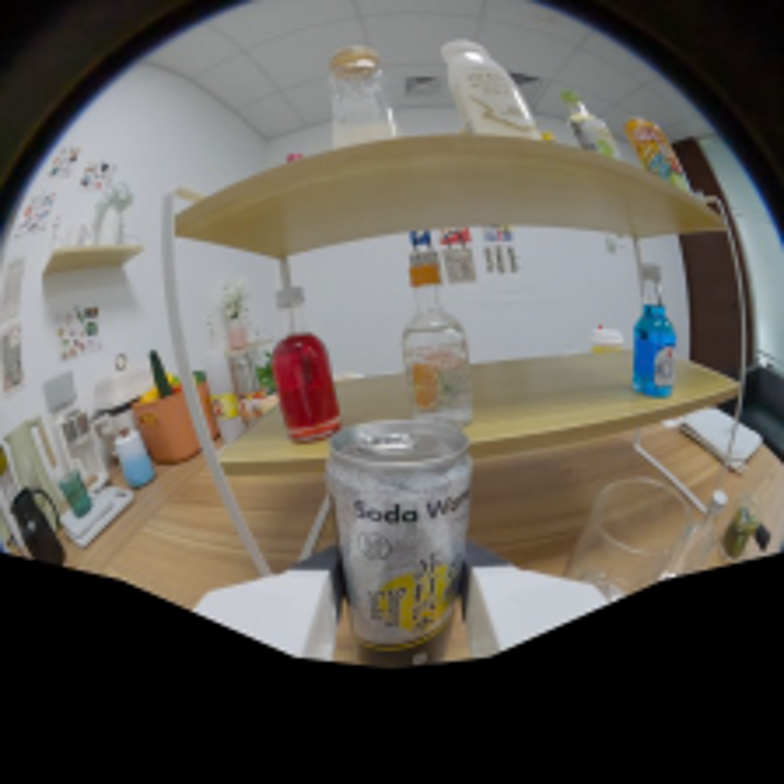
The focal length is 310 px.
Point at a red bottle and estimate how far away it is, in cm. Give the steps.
Position in the image: (299, 362)
Opposite edges: (273, 369), (328, 358)
Size in pixels = sqrt((328 - 273)**2 + (369 - 358)**2) = 56 px
True size ~ 3.5 cm
Distance = focal length * true size / size in pixels = 310 * 3.5 / 56 = 19.4 cm
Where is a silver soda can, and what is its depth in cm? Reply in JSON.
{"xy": [400, 491], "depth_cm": 8.2}
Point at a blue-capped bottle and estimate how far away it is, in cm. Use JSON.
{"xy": [645, 383], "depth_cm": 16.7}
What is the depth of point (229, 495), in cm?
18.1
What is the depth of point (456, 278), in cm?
182.2
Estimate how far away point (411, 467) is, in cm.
8.2
